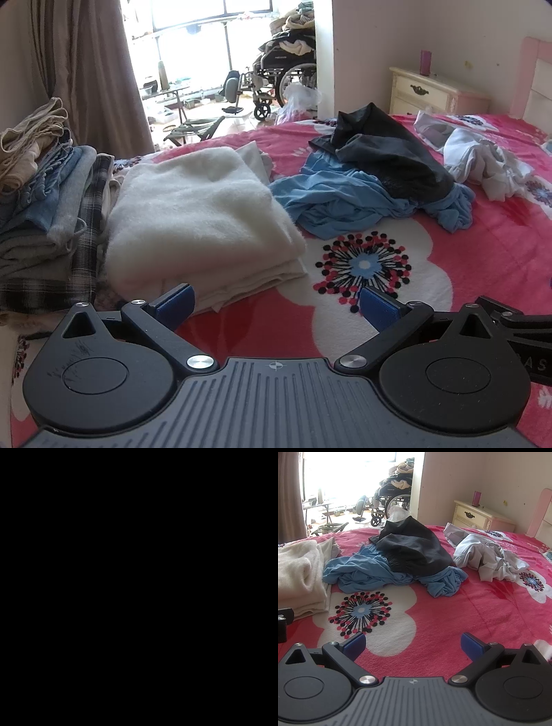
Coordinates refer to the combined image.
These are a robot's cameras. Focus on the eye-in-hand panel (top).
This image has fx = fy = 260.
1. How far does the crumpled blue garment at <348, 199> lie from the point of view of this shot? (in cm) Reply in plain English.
The crumpled blue garment at <348, 199> is at a depth of 35.9 cm.
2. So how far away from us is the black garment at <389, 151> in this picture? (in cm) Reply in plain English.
The black garment at <389, 151> sits 39.4 cm from the camera.
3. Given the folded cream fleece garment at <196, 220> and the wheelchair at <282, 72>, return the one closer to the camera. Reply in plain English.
Between the folded cream fleece garment at <196, 220> and the wheelchair at <282, 72>, the one more in the foreground is the folded cream fleece garment.
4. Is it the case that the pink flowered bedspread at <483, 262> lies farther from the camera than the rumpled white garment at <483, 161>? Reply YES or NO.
NO
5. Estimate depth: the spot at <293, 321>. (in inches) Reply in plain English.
From where the picture was taken, the spot at <293, 321> is about 10.4 in away.
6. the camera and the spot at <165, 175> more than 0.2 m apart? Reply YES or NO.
YES
